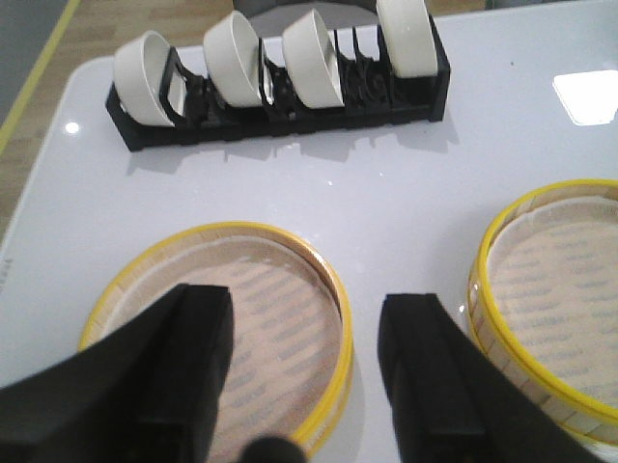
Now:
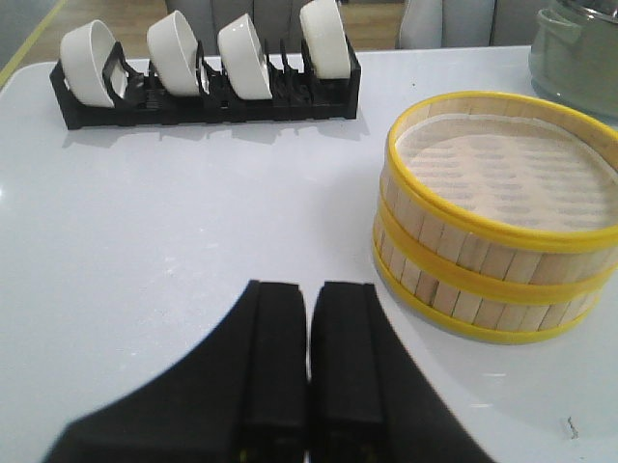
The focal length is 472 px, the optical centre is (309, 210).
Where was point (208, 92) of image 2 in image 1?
[271, 99]
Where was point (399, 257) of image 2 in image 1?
[502, 352]
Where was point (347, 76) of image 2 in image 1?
[433, 75]
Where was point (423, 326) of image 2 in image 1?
hidden
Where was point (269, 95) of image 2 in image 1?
[341, 103]
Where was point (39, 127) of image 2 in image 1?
[102, 148]
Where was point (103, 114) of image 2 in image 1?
[164, 134]
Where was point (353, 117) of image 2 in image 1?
[439, 118]
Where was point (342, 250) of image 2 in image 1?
hidden
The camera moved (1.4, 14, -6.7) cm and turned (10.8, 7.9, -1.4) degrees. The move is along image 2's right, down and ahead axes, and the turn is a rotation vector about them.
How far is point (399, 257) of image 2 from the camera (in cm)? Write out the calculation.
In image 1: (502, 352)
Lens distortion: small
Without the rotation = (502, 352) rotated by (-10.8, -7.9, 1.4) degrees = (437, 451)
Shift in y = 451 - 257 = 194 px
Pixels from centre = 451 - 210 = 241 px
Depth = (focal length * move down - pixels from centre * move ahead) / shift = (472 * 14 - 241 * (-6.7)) / 194 = (6608 - (-1614.7)) / 194 = 8222.7 / 194 = 42.4 cm
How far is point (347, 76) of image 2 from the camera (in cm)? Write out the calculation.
In image 1: (433, 75)
Lens distortion: small
Without the rotation = (433, 75) rotated by (-10.8, -7.9, 1.4) degrees = (364, 172)
Shift in y = 172 - 76 = 96 px
Pixels from centre = 172 - 210 = -38 px
Depth = (focal length * move down - pixels from centre * move ahead) / shift = (472 * 14 - (-38) * (-6.7)) / 96 = (6608 - 254.6) / 96 = 6353.4 / 96 = 66.2 cm
